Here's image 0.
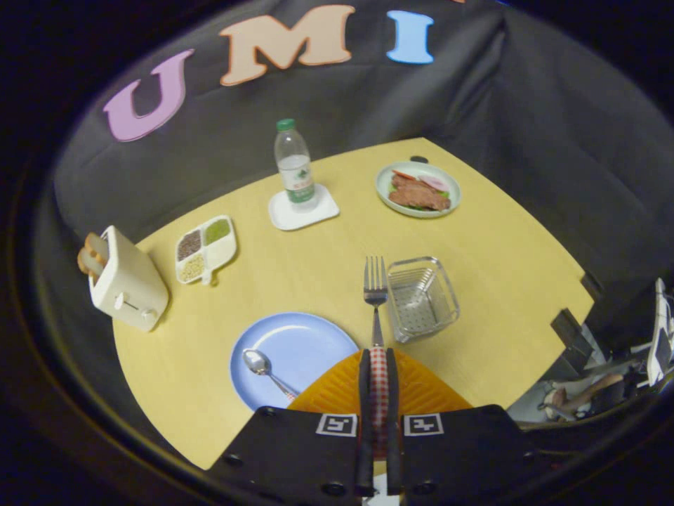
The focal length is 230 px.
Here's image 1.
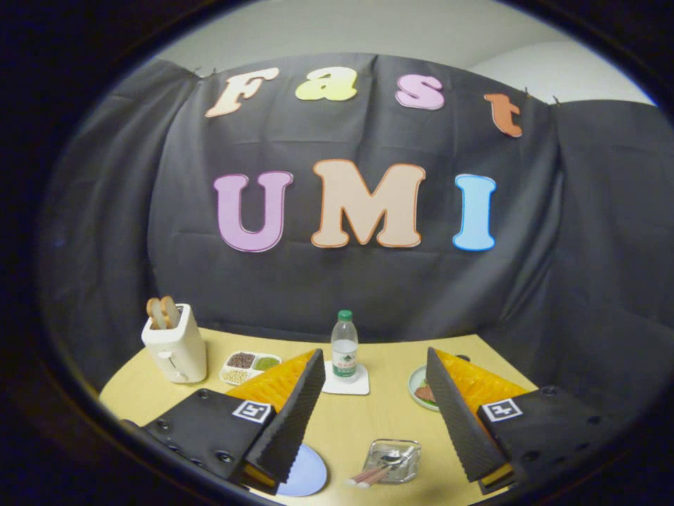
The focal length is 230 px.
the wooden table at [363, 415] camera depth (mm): 376
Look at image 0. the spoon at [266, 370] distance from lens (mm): 292
